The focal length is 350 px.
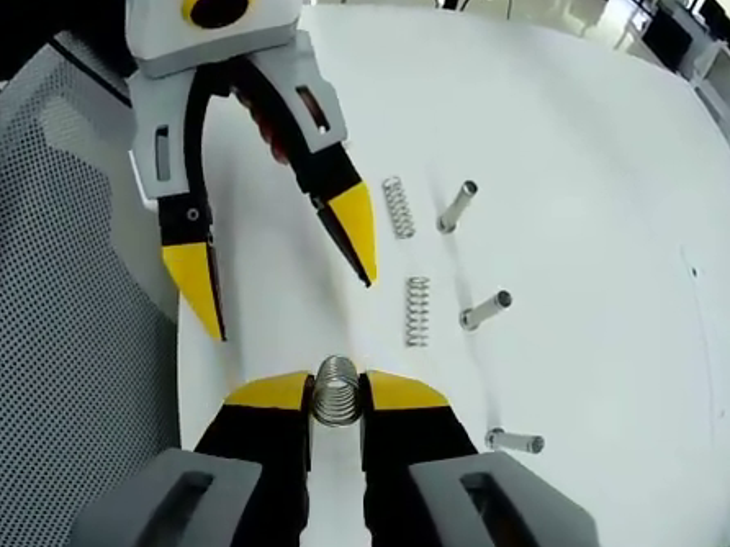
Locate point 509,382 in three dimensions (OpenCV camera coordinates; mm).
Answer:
(112, 86, 244)

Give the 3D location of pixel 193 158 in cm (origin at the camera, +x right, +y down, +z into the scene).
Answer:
(-7.6, -5.0, 13.5)

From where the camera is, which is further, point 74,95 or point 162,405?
point 162,405

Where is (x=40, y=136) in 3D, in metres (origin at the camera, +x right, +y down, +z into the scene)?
(-0.210, -0.081, 0.137)

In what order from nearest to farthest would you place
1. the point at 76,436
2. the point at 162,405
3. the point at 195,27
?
the point at 195,27, the point at 76,436, the point at 162,405

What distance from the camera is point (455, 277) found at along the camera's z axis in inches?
10.64

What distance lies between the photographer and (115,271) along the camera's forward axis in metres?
0.210

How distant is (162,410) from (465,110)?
1.371ft

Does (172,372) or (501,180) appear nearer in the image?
(172,372)

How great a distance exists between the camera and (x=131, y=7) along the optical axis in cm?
7.3

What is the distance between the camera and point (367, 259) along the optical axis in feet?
0.544

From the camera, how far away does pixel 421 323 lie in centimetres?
25.3

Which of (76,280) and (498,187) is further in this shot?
(498,187)

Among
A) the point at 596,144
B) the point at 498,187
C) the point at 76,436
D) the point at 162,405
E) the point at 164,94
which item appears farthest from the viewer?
the point at 596,144

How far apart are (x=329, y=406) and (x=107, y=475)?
19.4 centimetres

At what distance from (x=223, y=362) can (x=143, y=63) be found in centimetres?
19.6

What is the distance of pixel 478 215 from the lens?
0.294 metres

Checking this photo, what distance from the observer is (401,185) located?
290 millimetres

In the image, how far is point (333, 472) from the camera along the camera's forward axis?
20.8 centimetres

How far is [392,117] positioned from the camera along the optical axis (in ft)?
1.069

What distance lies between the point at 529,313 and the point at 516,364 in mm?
44

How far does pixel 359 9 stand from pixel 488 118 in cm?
27.1

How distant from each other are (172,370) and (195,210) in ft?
0.620
